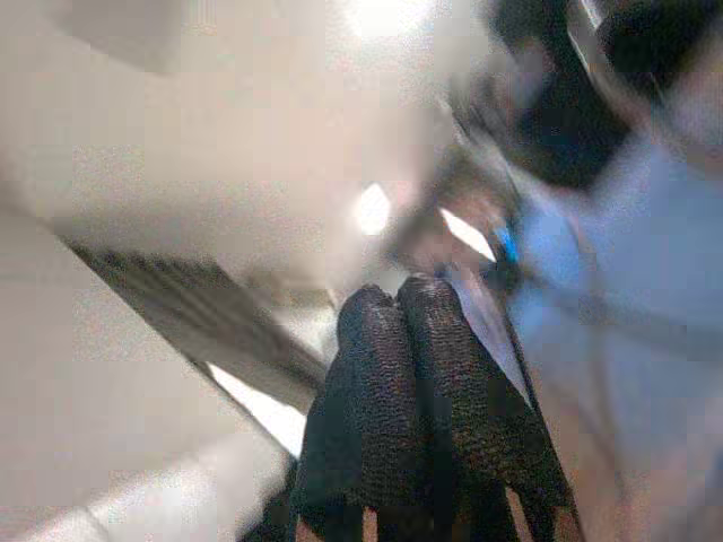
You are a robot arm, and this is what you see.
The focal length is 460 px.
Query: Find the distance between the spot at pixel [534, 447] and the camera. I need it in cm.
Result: 5.9
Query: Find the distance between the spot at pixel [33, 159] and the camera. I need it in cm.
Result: 83.4
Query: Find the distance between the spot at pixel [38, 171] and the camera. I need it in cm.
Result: 84.7
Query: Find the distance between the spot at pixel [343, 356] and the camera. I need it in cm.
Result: 7.1
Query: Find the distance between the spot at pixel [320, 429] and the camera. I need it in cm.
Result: 6.3
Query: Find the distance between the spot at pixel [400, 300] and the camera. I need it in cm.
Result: 8.6
